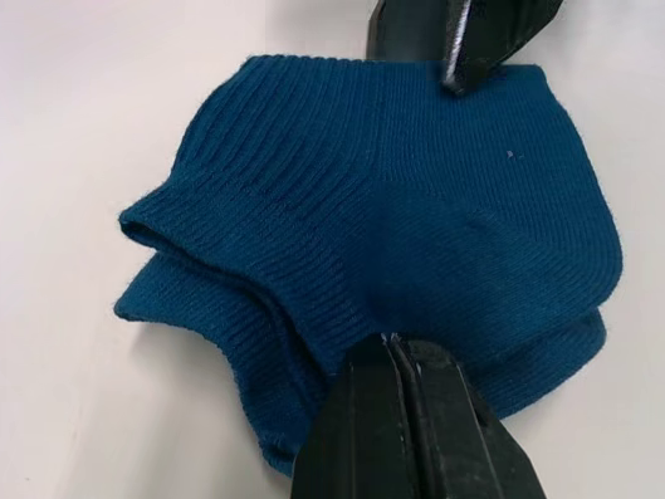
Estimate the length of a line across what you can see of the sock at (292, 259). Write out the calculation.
Actual size ≈ 10.7 cm
Endpoints: (117, 305), (595, 180)
Apparent size = √((595 - 117)² + (305 - 180)²) = 494 px
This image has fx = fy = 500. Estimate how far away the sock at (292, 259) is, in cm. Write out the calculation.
Depth = focal length · actual size / apparent size = 500 · 10.7 / 494 = 10.8 cm
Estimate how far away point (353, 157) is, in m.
0.116
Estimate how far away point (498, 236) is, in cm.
10.1
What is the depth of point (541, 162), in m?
0.115
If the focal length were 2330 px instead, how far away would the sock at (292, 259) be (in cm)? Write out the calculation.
Depth = focal length · actual size / apparent size = 2330 · 10.7 / 494 = 50.5 cm
